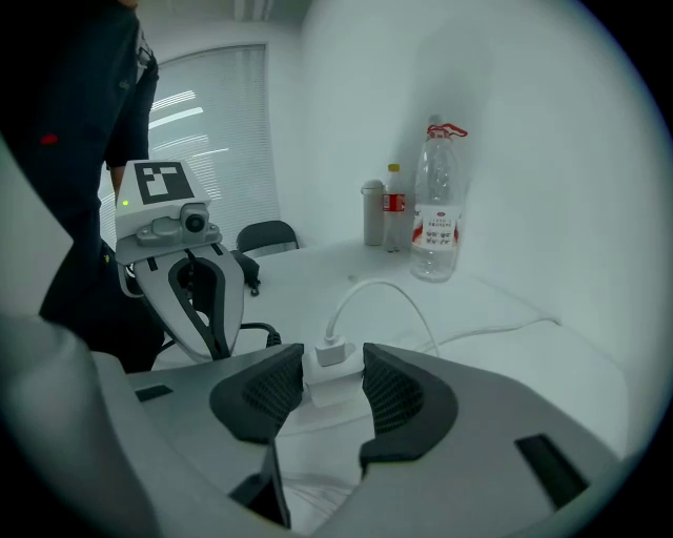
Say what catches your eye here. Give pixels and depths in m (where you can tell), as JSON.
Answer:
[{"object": "white cable", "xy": [375, 283]}, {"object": "white charger", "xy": [330, 370], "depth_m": 0.088}]

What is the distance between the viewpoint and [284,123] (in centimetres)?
93.7

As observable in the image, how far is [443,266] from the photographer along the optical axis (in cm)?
29.1

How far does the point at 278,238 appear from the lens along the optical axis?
46.36 inches

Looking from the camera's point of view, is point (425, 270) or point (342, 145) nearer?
point (425, 270)

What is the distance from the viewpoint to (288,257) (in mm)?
494

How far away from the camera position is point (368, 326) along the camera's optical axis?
227 millimetres

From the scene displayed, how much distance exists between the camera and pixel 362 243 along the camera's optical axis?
581 mm

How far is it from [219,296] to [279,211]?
1235 millimetres

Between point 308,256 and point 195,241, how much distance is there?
375 millimetres

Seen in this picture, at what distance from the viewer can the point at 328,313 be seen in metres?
0.256

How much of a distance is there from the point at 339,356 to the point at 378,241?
0.494 m

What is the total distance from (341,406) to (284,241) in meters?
1.193

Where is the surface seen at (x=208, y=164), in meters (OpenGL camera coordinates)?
(-0.913, 0.740, -0.842)

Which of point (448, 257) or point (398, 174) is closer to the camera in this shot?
point (448, 257)

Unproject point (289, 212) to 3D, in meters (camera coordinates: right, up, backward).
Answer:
(-0.370, 0.438, -1.218)

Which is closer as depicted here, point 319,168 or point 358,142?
point 358,142

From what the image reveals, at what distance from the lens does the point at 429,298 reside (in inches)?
10.35
